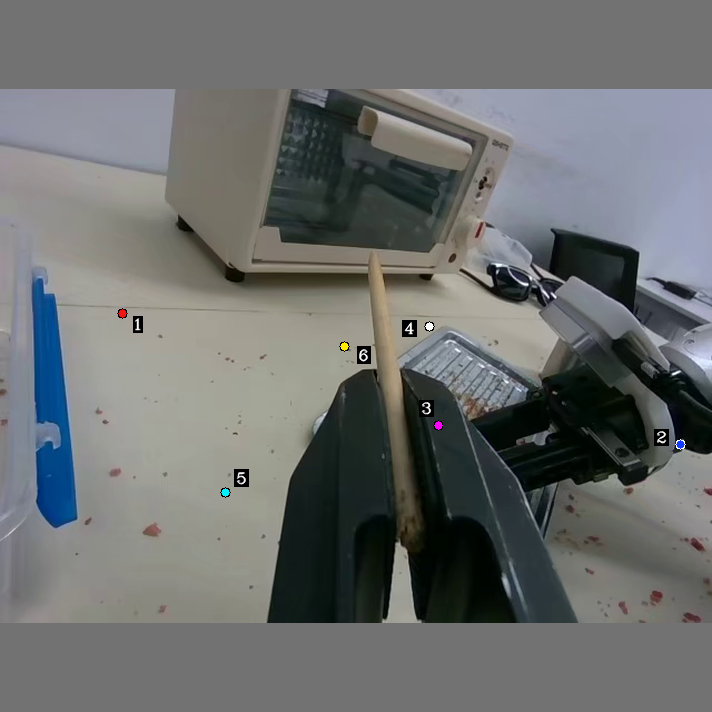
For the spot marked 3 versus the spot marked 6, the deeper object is the spot marked 6.
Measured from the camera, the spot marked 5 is 21.2 centimeters away.
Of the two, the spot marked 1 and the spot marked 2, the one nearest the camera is the spot marked 2.
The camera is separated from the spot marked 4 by 45.0 centimeters.
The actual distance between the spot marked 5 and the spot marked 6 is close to 17.3 centimeters.
